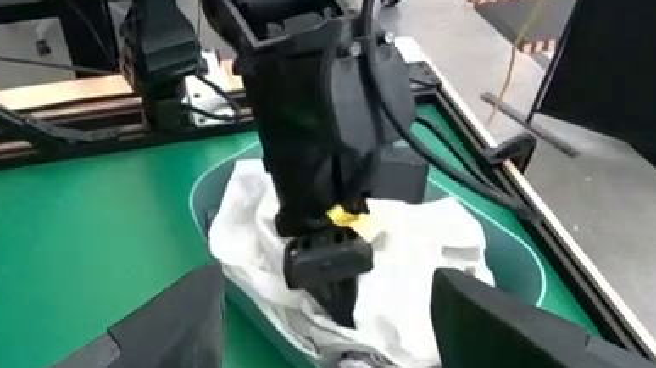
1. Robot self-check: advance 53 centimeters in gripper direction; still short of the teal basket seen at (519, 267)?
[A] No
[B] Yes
A
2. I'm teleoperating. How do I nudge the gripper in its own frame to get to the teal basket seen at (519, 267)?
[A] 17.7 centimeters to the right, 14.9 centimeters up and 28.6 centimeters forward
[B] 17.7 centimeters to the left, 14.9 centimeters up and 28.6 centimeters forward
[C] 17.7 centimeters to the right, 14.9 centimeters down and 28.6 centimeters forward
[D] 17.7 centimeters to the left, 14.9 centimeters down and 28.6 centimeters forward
C
